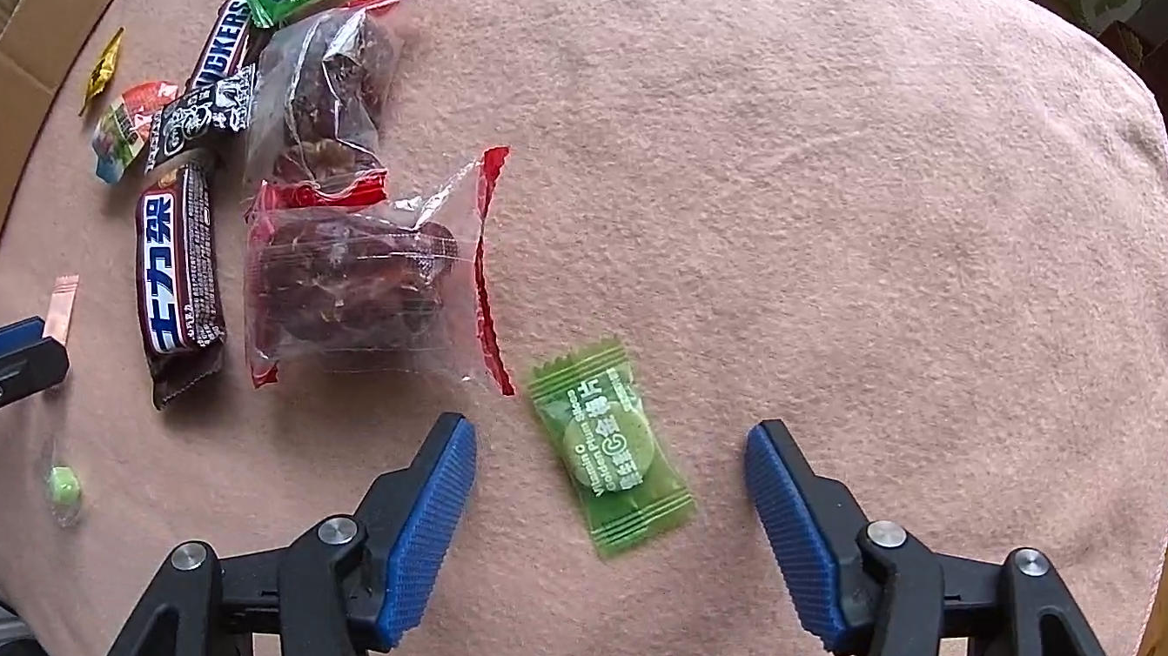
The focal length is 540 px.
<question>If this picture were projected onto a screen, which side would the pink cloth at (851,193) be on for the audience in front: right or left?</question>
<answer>right</answer>
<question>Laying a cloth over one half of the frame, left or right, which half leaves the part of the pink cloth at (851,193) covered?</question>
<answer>right</answer>
